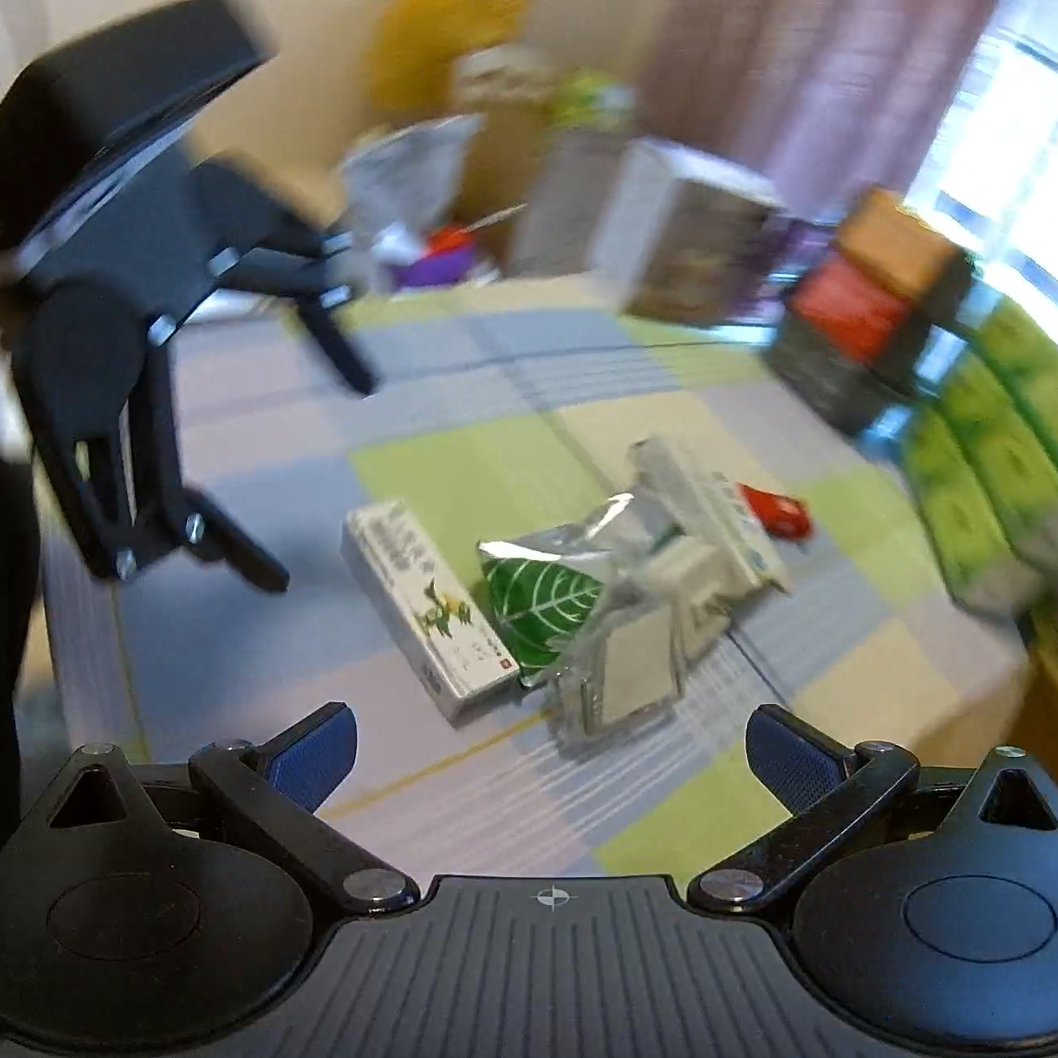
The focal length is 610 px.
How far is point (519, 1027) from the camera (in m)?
0.04
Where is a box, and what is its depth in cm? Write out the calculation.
Location: (429, 611)
Opposite edges: (387, 626), (457, 579)
Apparent size = √((457 - 387)² + (626 - 579)²) = 84 px
Physical size ≈ 4.3 cm
Distance from the camera = focal length · physical size / apparent size = 610 · 4.3 / 84 = 31.2 cm
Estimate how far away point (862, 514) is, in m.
0.54
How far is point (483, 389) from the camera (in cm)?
47.4
